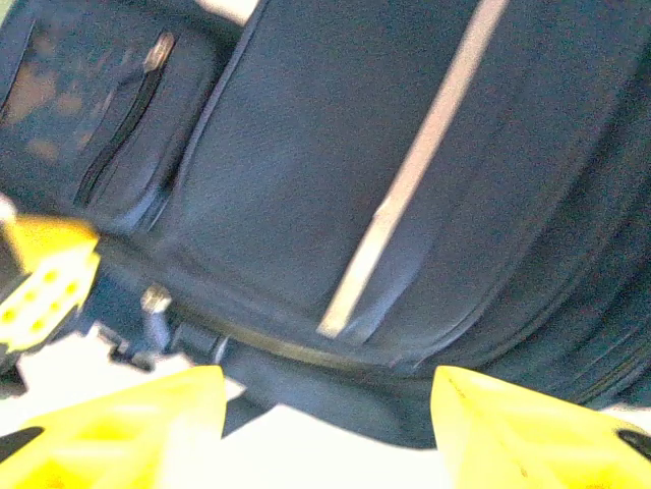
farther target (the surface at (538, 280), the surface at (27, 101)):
surface at (27, 101)
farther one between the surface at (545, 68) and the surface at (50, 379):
surface at (50, 379)
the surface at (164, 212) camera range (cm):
20.8
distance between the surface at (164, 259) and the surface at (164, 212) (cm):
2.5
